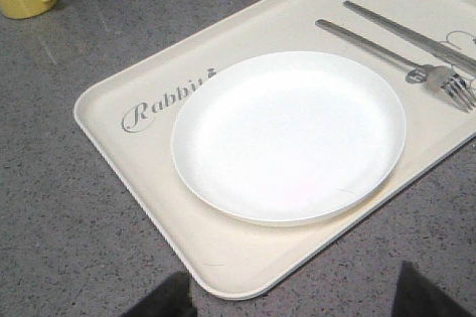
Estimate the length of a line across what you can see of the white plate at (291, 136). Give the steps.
Physical size ≈ 18.1 cm
Edge pixels: (172, 138), (405, 138)
Size in the image = 405 - 172 = 233 px
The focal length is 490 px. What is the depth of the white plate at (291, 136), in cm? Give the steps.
Distance from the camera = focal length × physical size / size in the image = 490 × 18.1 / 233 = 38.1 cm
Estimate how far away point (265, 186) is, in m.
0.37
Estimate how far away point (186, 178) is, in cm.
36.5
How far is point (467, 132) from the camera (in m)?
0.39
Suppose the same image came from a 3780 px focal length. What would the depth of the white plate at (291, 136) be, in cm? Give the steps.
Distance from the camera = focal length × physical size / size in the image = 3780 × 18.1 / 233 = 293.6 cm
